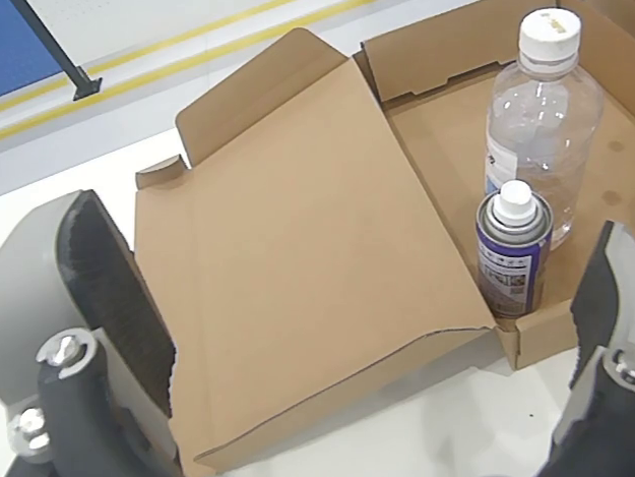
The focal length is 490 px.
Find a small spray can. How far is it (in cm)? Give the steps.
Position in the image: (514, 223)
Endpoints: (479, 248), (549, 248)
Apparent size = 549 - 479 = 70 px
Physical size ~ 4.0 cm
Depth = focal length * physical size / apparent size = 490 * 4.0 / 70 = 28.0 cm
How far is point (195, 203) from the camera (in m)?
0.48
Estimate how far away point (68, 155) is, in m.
2.10
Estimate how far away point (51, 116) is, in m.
2.29
